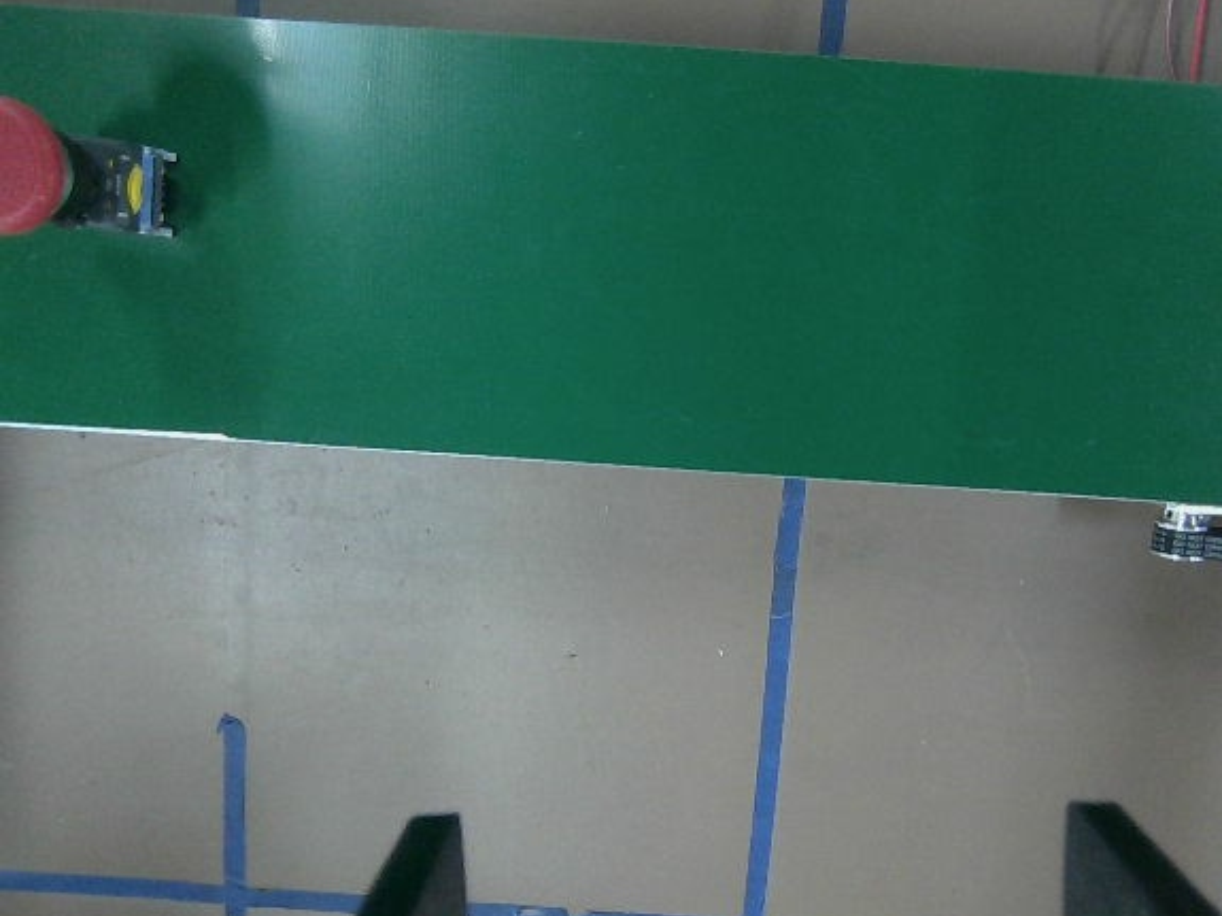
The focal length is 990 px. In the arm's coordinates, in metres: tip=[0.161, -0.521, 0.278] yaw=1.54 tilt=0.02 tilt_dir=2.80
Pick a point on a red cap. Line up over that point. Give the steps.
Red cap: pixel (30, 147)
Going straight down, the gripper lands at: (713, 555)
Offset right in the image ≈ -0.200 m
Offset up in the image ≈ 0.147 m
Image right, in the arm's axes = (cos(yaw), sin(yaw)) = (cos(1.54), sin(1.54)) = (0.031, 1.000)
Image up, in the arm's axes = (-sin(yaw), cos(yaw)) = (-1.000, 0.031)
Move = offset right × image right + offset up × image up = -0.200 × (0.031, 1.000) + 0.147 × (-1.000, 0.031) = (-0.153, -0.195) m
New position = tip + move = (0.161, -0.521) + (-0.153, -0.195) = (0.008, -0.716) m
Distance to move = √((-0.153)² + (-0.195)²) = 0.248 m
Already lined up (within 0.02 m)? 0.248 ≥ 0.02, so no
